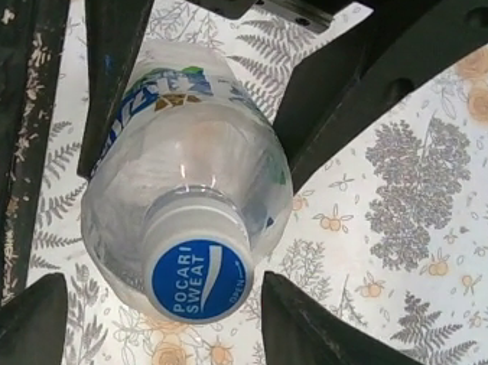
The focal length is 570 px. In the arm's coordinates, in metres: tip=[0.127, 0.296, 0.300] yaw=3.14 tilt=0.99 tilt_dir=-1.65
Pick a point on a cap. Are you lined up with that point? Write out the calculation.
Cap: pixel (198, 279)
Going straight down, the gripper lands at: (164, 285)
Offset right in the picture ≈ 0.008 m
Offset up in the picture ≈ 0.002 m
Picture right, in the arm's axes = (cos(yaw), sin(yaw)) = (cos(3.14), sin(3.14)) = (-1.000, 0.002)
Picture up, in the arm's axes = (-sin(yaw), cos(yaw)) = (-0.002, -1.000)
Move = offset right × picture right + offset up × picture up = 0.008 × (-1.000, 0.002) + 0.002 × (-0.002, -1.000) = (-0.008, -0.002) m
New position = tip + move = (0.127, 0.296) + (-0.008, -0.002) = (0.119, 0.294) m
Length of the move = √((-0.008)² + (-0.002)²) = 0.008 m
Lined up (within 0.02 m)? 0.008 < 0.02, so yes
